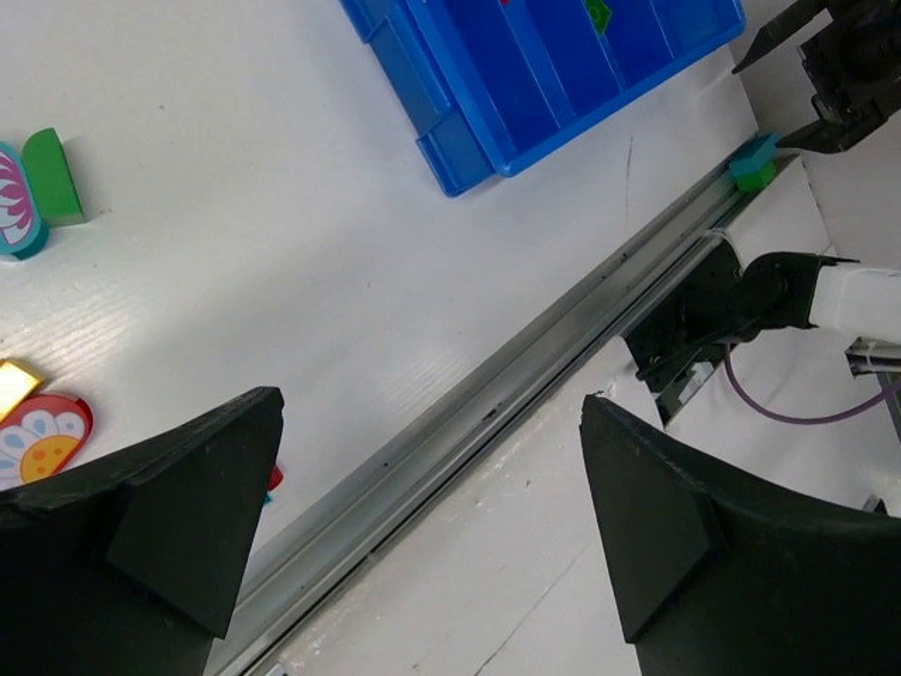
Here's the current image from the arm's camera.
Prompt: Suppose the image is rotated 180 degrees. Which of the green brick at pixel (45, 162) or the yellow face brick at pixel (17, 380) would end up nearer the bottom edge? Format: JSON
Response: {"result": "the green brick"}

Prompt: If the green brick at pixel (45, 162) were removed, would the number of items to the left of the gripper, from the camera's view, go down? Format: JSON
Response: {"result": "yes"}

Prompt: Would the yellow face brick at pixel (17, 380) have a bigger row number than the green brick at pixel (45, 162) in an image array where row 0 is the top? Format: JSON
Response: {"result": "yes"}

